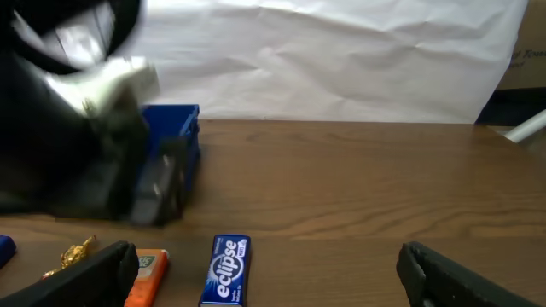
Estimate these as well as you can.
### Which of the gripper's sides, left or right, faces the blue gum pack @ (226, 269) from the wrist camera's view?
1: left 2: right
1: left

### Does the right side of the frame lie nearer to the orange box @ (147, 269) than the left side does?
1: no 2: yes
1: no

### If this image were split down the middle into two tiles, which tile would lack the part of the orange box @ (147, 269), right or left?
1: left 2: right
2: right

